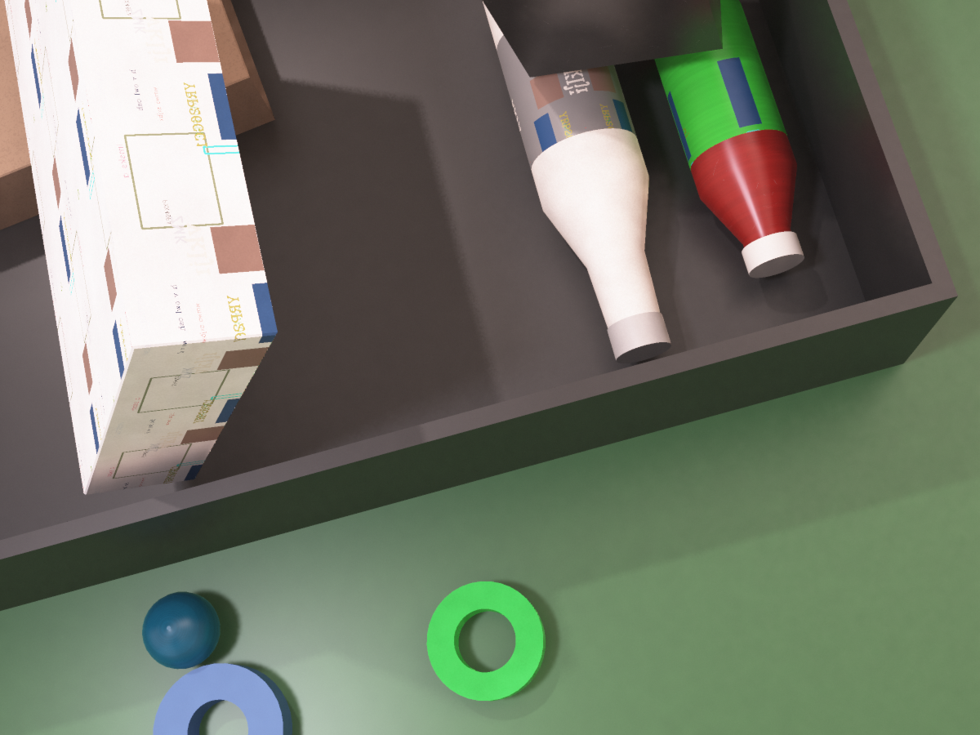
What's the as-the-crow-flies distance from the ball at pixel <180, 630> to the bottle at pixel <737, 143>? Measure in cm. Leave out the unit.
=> 38.1
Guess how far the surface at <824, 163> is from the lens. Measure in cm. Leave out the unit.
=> 71.7
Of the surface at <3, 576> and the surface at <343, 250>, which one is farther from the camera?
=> surface at <343, 250>
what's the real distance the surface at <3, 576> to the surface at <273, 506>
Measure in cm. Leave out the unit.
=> 13.5
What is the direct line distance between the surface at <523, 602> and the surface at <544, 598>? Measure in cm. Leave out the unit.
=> 2.2
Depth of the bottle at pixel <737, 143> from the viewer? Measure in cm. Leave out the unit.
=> 68.4
